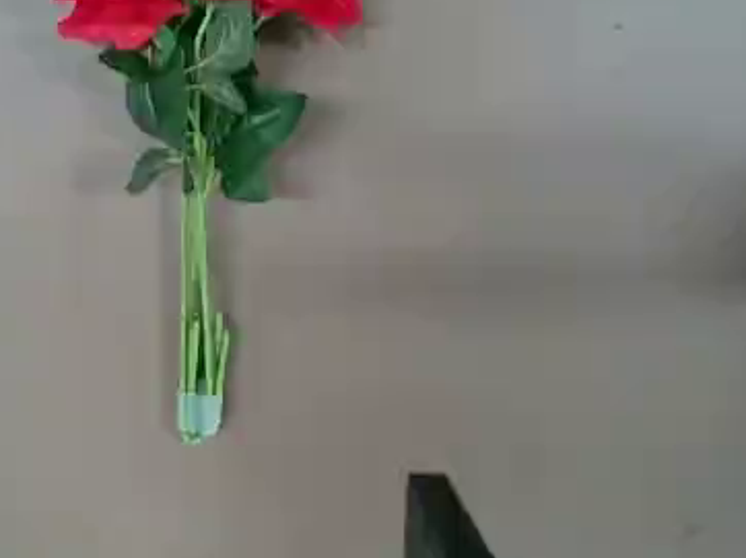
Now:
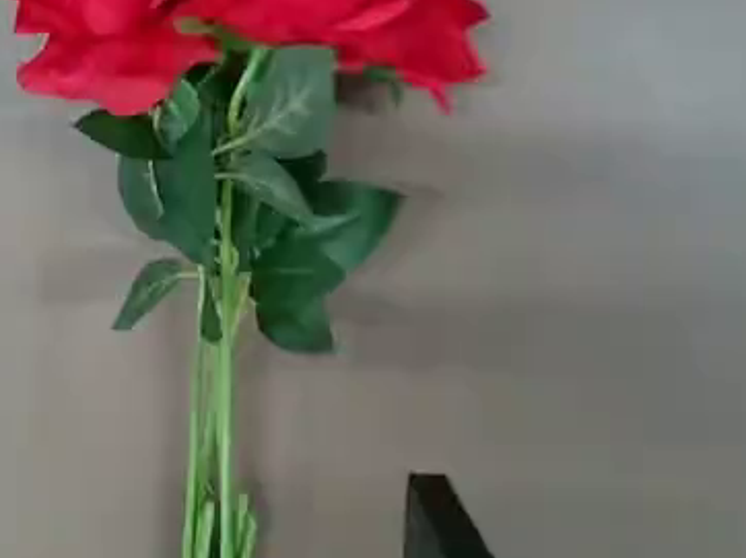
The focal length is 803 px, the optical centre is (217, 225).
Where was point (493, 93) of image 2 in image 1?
[376, 32]
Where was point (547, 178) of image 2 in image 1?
[419, 88]
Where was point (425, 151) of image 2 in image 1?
[334, 73]
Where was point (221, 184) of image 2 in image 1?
[192, 93]
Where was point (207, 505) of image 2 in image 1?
[194, 323]
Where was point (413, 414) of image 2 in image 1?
[335, 258]
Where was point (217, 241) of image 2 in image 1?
[191, 132]
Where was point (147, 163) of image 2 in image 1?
[144, 84]
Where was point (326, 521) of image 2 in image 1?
[279, 337]
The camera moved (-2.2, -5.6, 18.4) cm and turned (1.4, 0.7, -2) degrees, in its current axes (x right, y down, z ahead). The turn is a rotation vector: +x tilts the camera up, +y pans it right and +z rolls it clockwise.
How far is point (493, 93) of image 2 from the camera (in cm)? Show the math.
Same point in image 1: (376, 32)
Lens distortion: small
With the camera's turn undone = (376, 32) rotated by (-1.4, -0.7, 2) degrees = (371, 59)
Shift in x = 371 − 493 = -122 px
Pixels from centre = 371 − 217 = 154 px
Depth = (focal length × move right − pixels from centre × move ahead) / shift = (803 × (-2.2) − 154 × 18.4) / (-122) = (-1766.6 − 2833.6) / (-122) = -4600.2 / (-122) = 37.7 cm
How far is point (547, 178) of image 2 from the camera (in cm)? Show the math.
Same point in image 1: (419, 88)
Lens distortion: small
With the camera's turn undone = (419, 88) rotated by (-1.4, -0.7, 2) degrees = (412, 115)
Shift in x = 412 − 547 = -135 px
Pixels from centre = 412 − 217 = 195 px
Depth = (focal length × move right − pixels from centre × move ahead) / shift = (803 × (-2.2) − 195 × 18.4) / (-135) = (-1766.6 − 3588) / (-135) = -5354.6 / (-135) = 39.7 cm
